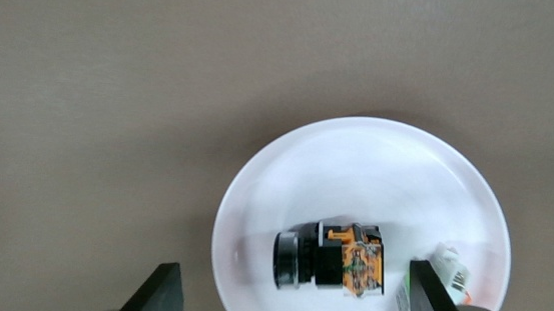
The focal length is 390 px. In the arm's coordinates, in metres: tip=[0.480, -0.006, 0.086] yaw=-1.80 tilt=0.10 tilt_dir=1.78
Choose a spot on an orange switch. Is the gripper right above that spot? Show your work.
Orange switch: at (328, 258)
Spot straight below the gripper: (315, 197)
Gap right in the picture ≈ 0.010 m
Gap up in the picture ≈ -0.030 m
Picture right, in the arm's axes = (cos(yaw), sin(yaw)) = (cos(-1.80), sin(-1.80)) = (-0.227, -0.974)
Picture up, in the arm's axes = (-sin(yaw), cos(yaw)) = (0.974, -0.227)
Move = gap right × picture right + gap up × picture up = 0.010 × (-0.227, -0.974) + (-0.030) × (0.974, -0.227) = (-0.031, -0.003) m
Goal = tip + move = (0.480, -0.006) + (-0.031, -0.003) = (0.449, -0.009) m
Distance to move = √((-0.031)² + (-0.003)²) = 0.031 m
Lined up (within 0.02 m)? 0.031 ≥ 0.02, so no
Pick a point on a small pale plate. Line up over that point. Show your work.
Small pale plate: at (358, 166)
Spot straight below the gripper: (315, 197)
Gap right in the picture ≈ 0.028 m
Gap up in the picture ≈ 0.022 m
Picture right, in the arm's axes = (cos(yaw), sin(yaw)) = (cos(-1.80), sin(-1.80)) = (-0.227, -0.974)
Picture up, in the arm's axes = (-sin(yaw), cos(yaw)) = (0.974, -0.227)
Move = gap right × picture right + gap up × picture up = 0.028 × (-0.227, -0.974) + 0.022 × (0.974, -0.227) = (0.015, -0.032) m
Goal = tip + move = (0.480, -0.006) + (0.015, -0.032) = (0.495, -0.038) m
Distance to move = √(0.015² + (-0.032)²) = 0.035 m
Lined up before the move (within 0.02 m)? 0.035 ≥ 0.02, so no
